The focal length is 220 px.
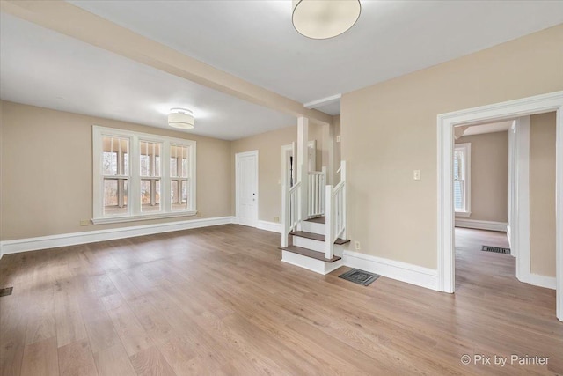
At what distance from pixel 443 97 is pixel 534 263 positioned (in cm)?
233

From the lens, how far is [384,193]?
311 cm

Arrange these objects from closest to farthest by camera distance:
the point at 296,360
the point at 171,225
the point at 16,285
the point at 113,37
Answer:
the point at 296,360 < the point at 113,37 < the point at 16,285 < the point at 171,225

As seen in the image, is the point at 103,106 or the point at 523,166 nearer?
the point at 523,166

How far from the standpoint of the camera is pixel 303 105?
13.4ft

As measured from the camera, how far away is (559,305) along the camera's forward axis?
2016 mm

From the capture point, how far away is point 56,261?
11.8 ft

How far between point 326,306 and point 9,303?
3.32 meters

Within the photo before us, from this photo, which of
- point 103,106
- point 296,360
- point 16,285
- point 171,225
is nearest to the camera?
point 296,360

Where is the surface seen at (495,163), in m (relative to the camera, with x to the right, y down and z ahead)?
(5.70, -0.66, 5.87)

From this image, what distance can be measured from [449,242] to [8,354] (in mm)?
4132

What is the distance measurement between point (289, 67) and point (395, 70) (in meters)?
1.36

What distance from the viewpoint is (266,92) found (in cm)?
344

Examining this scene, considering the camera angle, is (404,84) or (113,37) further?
(404,84)

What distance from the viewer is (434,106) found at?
2.71 metres

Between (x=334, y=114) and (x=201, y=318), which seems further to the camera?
(x=334, y=114)

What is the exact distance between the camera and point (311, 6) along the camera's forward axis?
1.47 metres

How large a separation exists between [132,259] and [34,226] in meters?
2.27

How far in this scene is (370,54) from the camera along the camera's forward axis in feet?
8.20

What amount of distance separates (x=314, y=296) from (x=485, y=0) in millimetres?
3097

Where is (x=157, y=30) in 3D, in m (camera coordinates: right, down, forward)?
(-1.19, -1.51, 2.12)

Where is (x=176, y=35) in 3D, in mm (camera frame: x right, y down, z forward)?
(-1047, -1516, 2197)

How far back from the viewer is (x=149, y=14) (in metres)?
1.92
